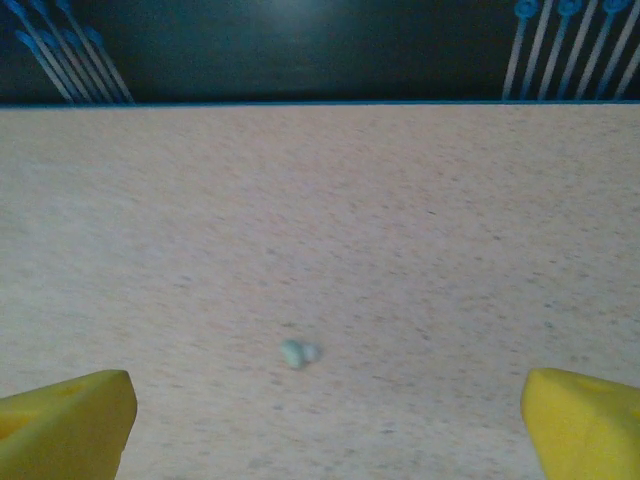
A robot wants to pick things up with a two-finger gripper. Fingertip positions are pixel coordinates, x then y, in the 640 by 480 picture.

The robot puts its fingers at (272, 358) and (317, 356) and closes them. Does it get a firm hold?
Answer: No

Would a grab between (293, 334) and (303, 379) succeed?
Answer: Yes

